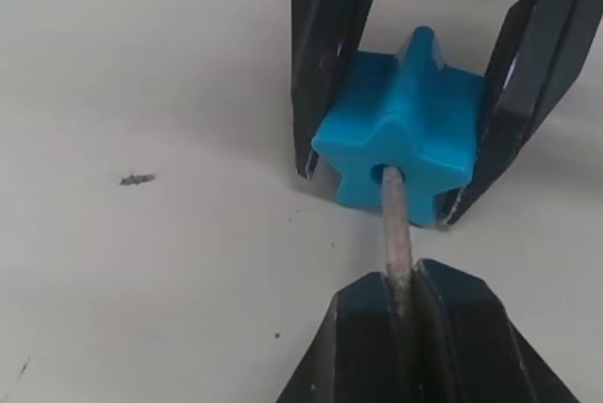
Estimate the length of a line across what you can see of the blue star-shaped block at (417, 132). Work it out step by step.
Actual size ≈ 3.0 cm
Endpoints: (341, 93), (474, 161)
Size in pixels = √((474 - 341)² + (161 - 93)²) = 149 px
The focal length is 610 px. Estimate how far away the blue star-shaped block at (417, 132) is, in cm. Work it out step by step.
Distance from the camera = focal length · actual size / size in pixels = 610 · 3.0 / 149 = 12.3 cm
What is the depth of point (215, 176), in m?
0.14
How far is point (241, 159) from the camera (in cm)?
13.9
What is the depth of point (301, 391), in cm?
7.0
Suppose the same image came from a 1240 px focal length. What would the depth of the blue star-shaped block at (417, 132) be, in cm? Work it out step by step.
Distance from the camera = focal length · actual size / size in pixels = 1240 · 3.0 / 149 = 25.0 cm
